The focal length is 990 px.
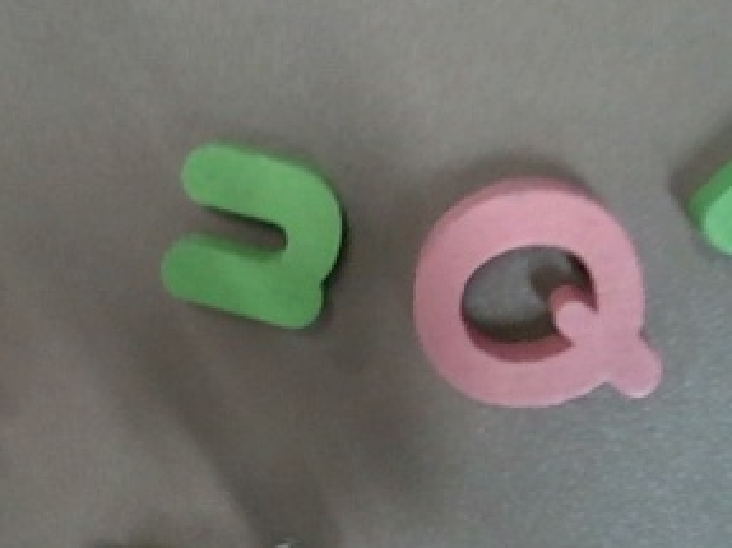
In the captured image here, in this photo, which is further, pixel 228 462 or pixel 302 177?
pixel 228 462

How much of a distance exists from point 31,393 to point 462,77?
0.08 metres

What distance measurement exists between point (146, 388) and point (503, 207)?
6.3 cm

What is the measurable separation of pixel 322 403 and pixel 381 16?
0.06 metres

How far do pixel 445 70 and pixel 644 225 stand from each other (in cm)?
3.7

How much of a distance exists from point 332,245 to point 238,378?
2.9cm

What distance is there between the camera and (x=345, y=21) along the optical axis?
14.3 cm

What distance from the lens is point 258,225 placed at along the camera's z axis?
0.489 feet

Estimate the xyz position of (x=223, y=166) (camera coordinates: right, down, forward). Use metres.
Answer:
(-0.020, -0.015, 0.140)

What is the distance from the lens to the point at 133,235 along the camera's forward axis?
5.92 inches

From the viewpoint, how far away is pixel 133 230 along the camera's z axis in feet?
0.49

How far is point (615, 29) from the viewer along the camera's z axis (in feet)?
0.47

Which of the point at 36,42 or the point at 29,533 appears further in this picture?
the point at 29,533

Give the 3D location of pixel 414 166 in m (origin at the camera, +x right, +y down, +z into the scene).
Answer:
(0.007, -0.015, 0.148)

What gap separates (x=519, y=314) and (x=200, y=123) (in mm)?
56

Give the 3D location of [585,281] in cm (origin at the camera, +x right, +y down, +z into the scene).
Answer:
(3.2, 0.1, 15.2)

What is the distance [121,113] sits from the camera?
0.14m

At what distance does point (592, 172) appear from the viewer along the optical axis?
0.488 ft

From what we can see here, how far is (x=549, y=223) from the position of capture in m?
0.14

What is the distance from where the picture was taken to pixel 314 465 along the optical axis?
0.16m
